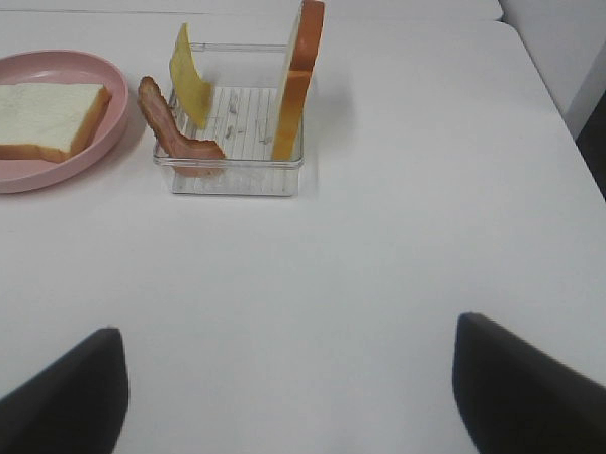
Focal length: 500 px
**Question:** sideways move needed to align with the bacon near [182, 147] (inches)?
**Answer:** Looks like 3.3 in to the left.

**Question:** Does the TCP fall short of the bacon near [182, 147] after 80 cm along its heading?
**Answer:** no

